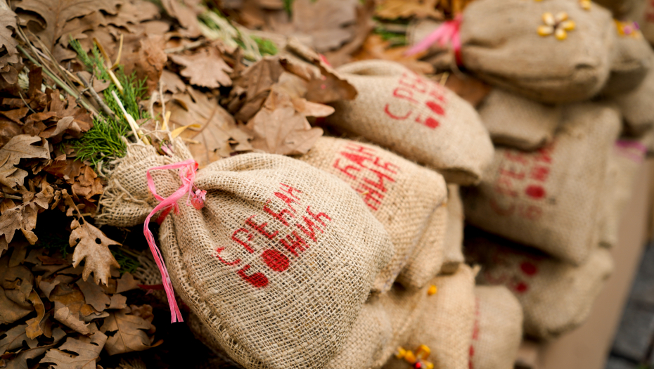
Question: What's the z-distance of the burlap sack near (414, 119) from the camera? In centimetres, please. Answer in JSON.
Answer: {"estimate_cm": 58.5}

Question: Determine whether the dried oak leaf near (285, 125) is narrower than 3 centimetres. Answer in JSON.
Answer: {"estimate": false}

Question: For the log: distance between the burlap sack near (414, 119) and the pink raffia ribbon near (167, 209)? In centimetres, please. Answer in JSON.
Answer: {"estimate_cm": 27.0}

